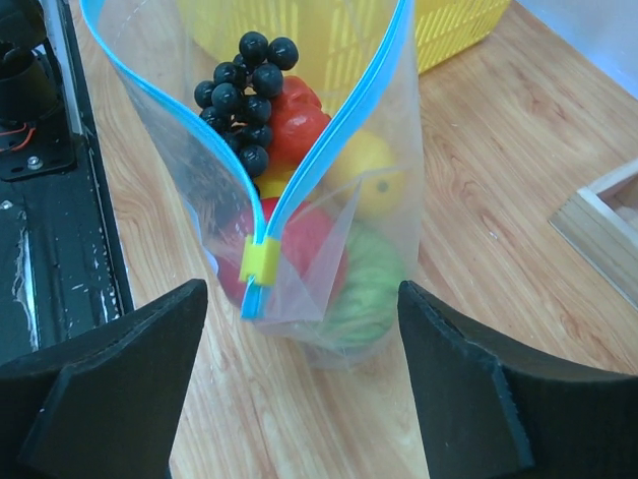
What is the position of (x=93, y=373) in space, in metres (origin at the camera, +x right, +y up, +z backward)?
(-0.042, -0.025, -0.074)

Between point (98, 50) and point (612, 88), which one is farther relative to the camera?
point (612, 88)

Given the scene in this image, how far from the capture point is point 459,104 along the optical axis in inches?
20.51

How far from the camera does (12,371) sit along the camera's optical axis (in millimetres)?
63

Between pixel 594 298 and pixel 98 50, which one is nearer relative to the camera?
pixel 594 298

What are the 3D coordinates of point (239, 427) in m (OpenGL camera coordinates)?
(-0.060, -0.141, -0.296)

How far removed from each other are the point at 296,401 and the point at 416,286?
212 millimetres

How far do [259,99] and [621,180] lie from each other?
380 mm

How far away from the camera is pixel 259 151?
23.9 cm

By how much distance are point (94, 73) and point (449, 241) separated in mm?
476

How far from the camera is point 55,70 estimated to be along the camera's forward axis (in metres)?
0.473

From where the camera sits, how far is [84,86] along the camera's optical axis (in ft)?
1.572

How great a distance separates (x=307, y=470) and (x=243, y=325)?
121mm

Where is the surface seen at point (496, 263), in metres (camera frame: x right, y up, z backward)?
(0.177, -0.024, -0.393)

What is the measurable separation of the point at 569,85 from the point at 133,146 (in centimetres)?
59.3

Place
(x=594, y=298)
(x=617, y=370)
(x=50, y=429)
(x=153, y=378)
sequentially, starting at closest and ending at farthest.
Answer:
(x=50, y=429), (x=153, y=378), (x=617, y=370), (x=594, y=298)

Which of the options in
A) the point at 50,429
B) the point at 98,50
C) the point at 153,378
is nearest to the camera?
the point at 50,429

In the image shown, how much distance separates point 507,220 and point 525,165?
0.309 ft

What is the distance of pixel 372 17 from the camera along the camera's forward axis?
1.173 feet

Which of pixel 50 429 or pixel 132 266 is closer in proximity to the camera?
pixel 50 429

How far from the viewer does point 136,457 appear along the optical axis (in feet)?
0.302

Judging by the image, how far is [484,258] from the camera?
0.394m

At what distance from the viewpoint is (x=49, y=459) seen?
0.065 meters
